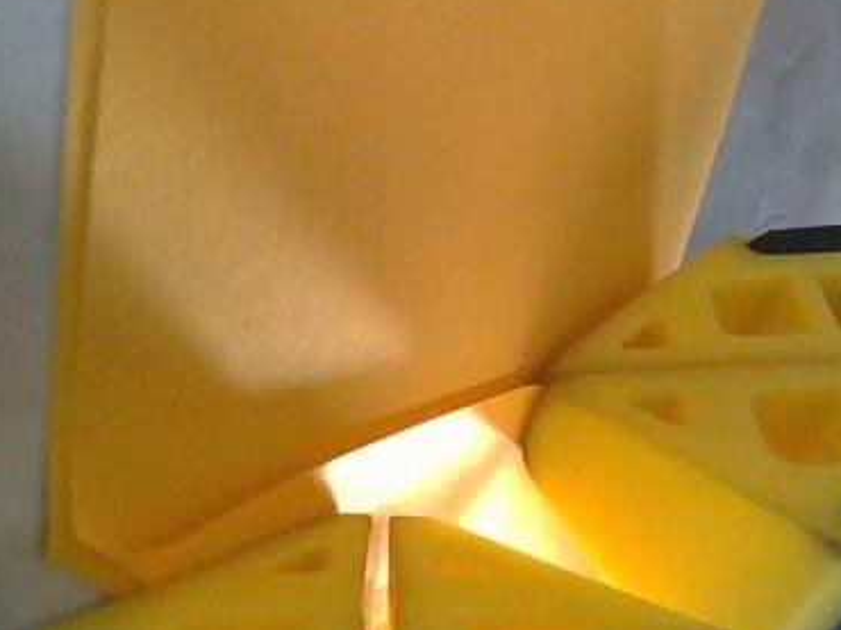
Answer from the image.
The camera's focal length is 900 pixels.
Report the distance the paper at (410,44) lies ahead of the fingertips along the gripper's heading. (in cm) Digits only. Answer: 0.6
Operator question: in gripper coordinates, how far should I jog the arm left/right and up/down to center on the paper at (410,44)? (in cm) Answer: right: 0.2, up: 5.3
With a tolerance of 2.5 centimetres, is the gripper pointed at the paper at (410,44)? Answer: no
